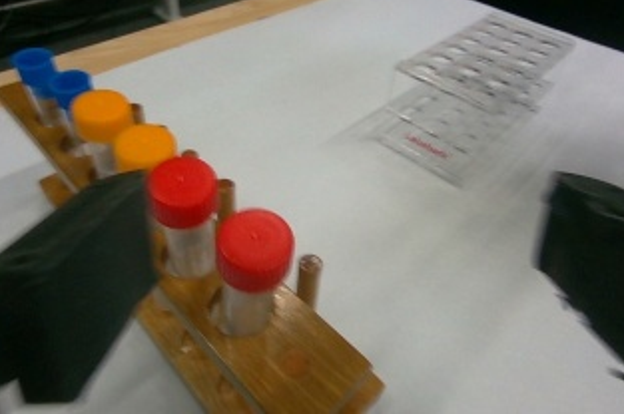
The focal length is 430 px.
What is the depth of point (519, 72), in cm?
32.9
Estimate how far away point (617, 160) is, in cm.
36.6
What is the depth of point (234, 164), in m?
0.332
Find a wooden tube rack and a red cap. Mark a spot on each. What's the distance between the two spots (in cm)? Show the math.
Wooden tube rack: pixel (288, 369), depth ~ 13.6 cm
Red cap: pixel (254, 235), depth ~ 12.0 cm
Difference in the image plane ~ 4.5 cm
Depth difference = 13.6 - 12.0 = 1.6 cm
Distance = sqrt(difference in the image plane**2 + depth difference**2) = sqrt(4.5**2 + 1.6**2) = 4.8 cm
